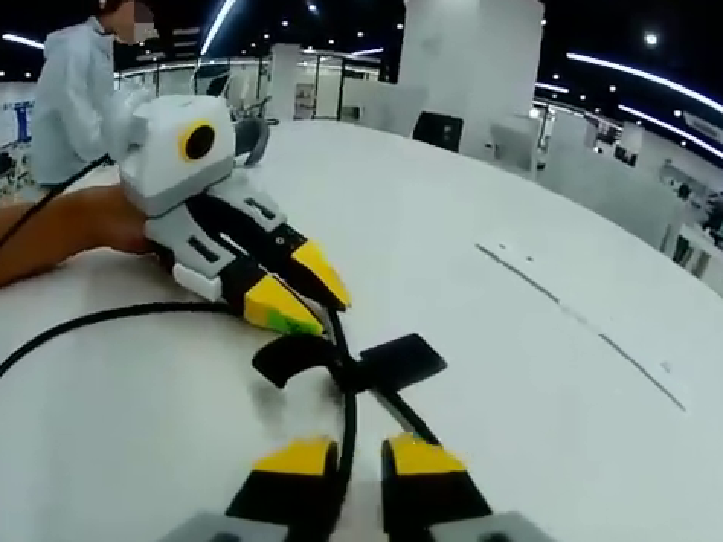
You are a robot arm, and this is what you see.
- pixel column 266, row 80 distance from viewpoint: 5.217 m.
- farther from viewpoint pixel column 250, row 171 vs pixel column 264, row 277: Pixel column 250, row 171.
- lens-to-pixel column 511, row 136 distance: 2.216 m.
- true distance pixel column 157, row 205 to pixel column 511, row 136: 2.658 m.
